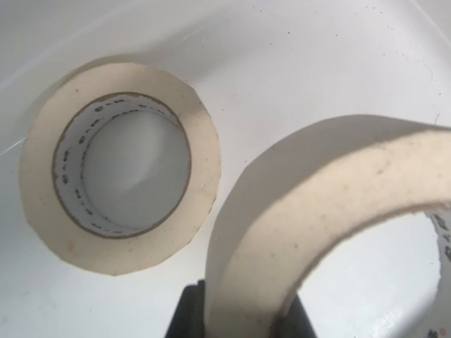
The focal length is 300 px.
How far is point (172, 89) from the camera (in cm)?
18.8
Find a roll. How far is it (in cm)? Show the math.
Location: (95, 241)
Opposite edges: (29, 130), (211, 206)
Size in pixels = sqrt((211 - 29)^2 + (206 - 130)^2) = 197 px
Actual size ≈ 11.5 cm
Depth = focal length * actual size / size in pixels = 300 * 11.5 / 197 = 17.5 cm
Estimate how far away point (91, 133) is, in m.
0.210
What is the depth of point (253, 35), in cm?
23.6
